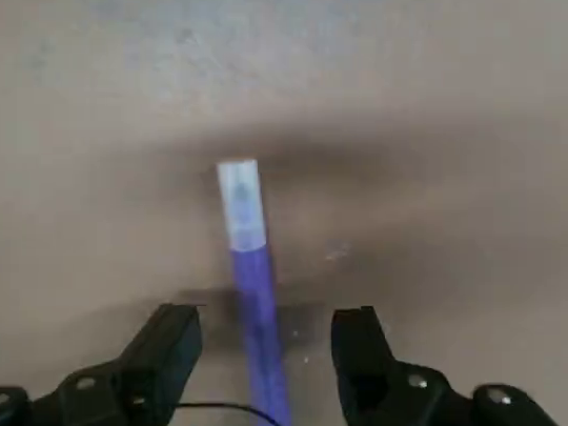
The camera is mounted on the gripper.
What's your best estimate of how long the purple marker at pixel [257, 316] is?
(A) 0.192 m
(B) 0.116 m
B
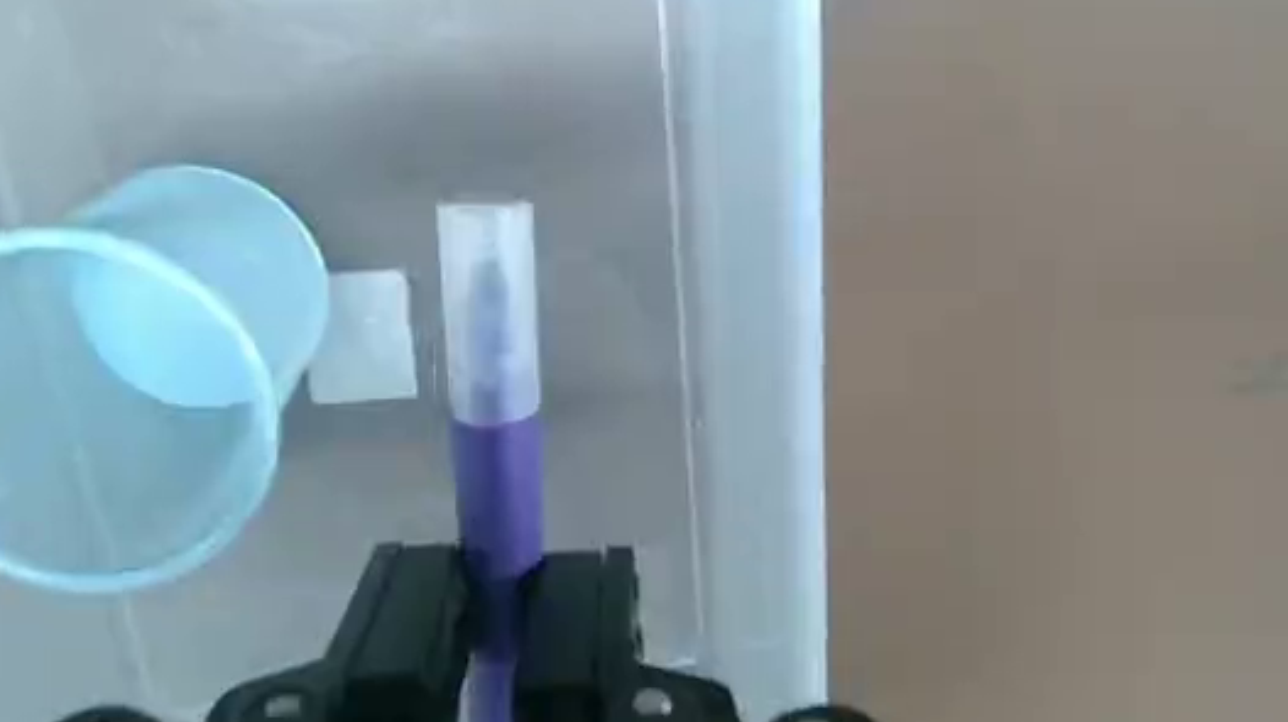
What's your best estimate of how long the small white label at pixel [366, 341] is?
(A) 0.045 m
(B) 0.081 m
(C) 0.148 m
A
